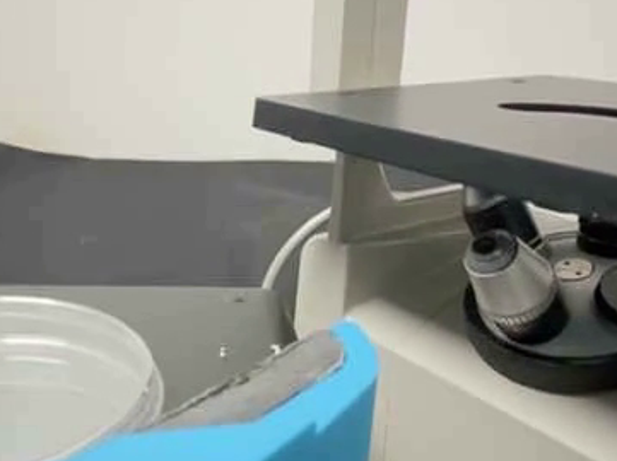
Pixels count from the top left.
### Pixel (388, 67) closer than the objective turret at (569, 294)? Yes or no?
no

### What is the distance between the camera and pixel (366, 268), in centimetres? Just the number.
27.8

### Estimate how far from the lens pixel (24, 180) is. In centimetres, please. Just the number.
58.7

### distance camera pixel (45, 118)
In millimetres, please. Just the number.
856

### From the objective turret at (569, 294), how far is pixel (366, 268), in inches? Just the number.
2.9

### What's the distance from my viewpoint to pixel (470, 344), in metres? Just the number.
0.252

